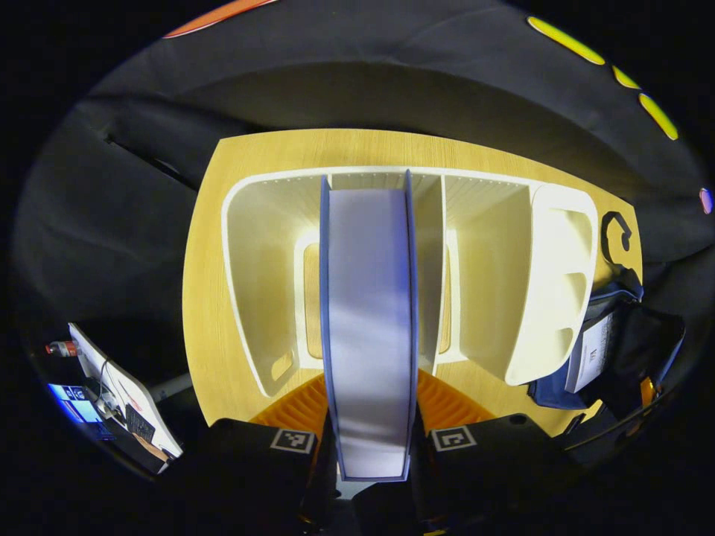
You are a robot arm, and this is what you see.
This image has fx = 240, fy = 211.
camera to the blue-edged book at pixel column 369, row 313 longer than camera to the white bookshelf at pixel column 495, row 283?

no

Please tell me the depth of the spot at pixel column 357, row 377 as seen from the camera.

about 9.9 centimeters

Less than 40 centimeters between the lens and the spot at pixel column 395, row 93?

yes

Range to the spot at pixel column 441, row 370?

about 29.4 centimeters

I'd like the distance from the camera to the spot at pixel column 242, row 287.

about 17.5 centimeters

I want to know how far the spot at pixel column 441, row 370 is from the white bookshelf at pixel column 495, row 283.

about 17.4 centimeters

